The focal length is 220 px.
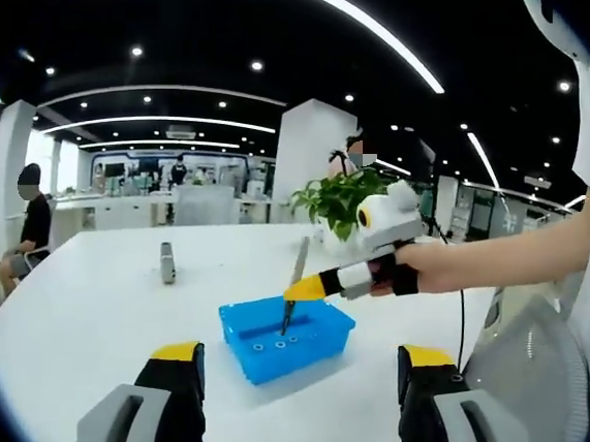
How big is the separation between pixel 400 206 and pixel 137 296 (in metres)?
0.489

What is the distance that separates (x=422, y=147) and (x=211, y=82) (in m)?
2.941

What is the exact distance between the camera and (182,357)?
7.4 cm

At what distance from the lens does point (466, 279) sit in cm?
17.5

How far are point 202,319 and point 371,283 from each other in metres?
0.285

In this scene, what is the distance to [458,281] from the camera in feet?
0.596

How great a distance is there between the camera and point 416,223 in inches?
8.79

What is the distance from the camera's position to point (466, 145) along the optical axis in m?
3.070

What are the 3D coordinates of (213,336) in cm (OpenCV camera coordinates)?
(-12.9, 17.5, 28.7)

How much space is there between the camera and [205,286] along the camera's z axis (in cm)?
44.4

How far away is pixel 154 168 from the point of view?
4145 millimetres

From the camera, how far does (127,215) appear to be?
6.379 feet

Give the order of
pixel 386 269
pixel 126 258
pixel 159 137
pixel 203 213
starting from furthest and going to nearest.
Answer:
pixel 159 137 > pixel 203 213 > pixel 126 258 > pixel 386 269

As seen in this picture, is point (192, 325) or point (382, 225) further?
point (192, 325)

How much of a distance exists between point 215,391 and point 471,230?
567.5 centimetres

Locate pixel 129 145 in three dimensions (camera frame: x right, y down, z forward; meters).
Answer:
(-4.013, -1.951, 3.948)

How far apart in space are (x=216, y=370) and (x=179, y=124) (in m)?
5.304

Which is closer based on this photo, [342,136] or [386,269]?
[386,269]

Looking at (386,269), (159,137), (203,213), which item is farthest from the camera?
(159,137)

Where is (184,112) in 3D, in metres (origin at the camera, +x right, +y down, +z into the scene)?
(-2.237, -2.254, 3.620)

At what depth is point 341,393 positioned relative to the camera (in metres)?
0.198

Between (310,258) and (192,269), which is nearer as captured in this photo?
(192,269)

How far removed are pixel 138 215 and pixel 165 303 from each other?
89.53 inches
